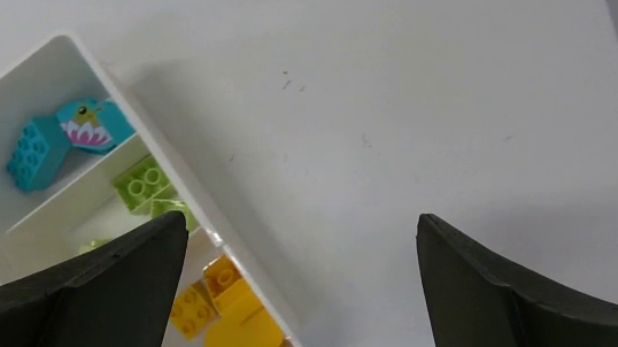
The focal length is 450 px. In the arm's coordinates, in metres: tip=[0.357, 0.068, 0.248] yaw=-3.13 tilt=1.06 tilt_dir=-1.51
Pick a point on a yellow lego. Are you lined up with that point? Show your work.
Yellow lego: at (190, 315)
Going straight down, the gripper lands at: (338, 241)
Error right in the picture ≈ -0.115 m
Error up in the picture ≈ -0.058 m
Picture right, in the arm's axes = (cos(yaw), sin(yaw)) = (cos(-3.13), sin(-3.13)) = (-1.000, -0.012)
Picture up, in the arm's axes = (-sin(yaw), cos(yaw)) = (0.012, -1.000)
Move = error right * picture right + error up * picture up = -0.115 * (-1.000, -0.012) + (-0.058) * (0.012, -1.000) = (0.114, 0.059) m
Goal = tip + move = (0.357, 0.068) + (0.114, 0.059) = (0.471, 0.127) m
Distance to move = sqrt(0.114^2 + 0.059^2) = 0.128 m
Lined up (within 0.02 m)? 0.128 >= 0.02, so no
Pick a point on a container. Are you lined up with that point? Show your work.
Container: at (16, 232)
Going straight down, the gripper lands at: (338, 241)
Error right in the picture ≈ -0.235 m
Error up in the picture ≈ 0.005 m
Picture right, in the arm's axes = (cos(yaw), sin(yaw)) = (cos(-3.13), sin(-3.13)) = (-1.000, -0.012)
Picture up, in the arm's axes = (-sin(yaw), cos(yaw)) = (0.012, -1.000)
Move = error right * picture right + error up * picture up = -0.235 * (-1.000, -0.012) + 0.005 * (0.012, -1.000) = (0.235, -0.002) m
Goal = tip + move = (0.357, 0.068) + (0.235, -0.002) = (0.592, 0.066) m
Distance to move = sqrt(0.235^2 + (-0.002)^2) = 0.235 m
Lined up (within 0.02 m)? 0.235 >= 0.02, so no
